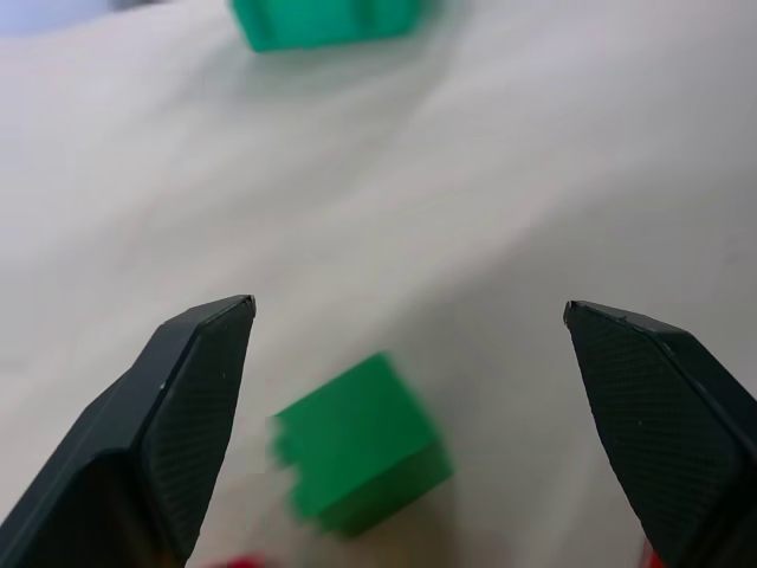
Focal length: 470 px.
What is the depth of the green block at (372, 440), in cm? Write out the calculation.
Actual size ≈ 3.6 cm
Edge pixels: (294, 488), (422, 410)
Size in pixels = √((422 - 294)² + (488 - 410)²) = 150 px
Distance = focal length · actual size / size in pixels = 470 · 3.6 / 150 = 11.3 cm
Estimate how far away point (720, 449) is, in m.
0.060
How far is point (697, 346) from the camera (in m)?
0.072
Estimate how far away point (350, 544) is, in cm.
12.8
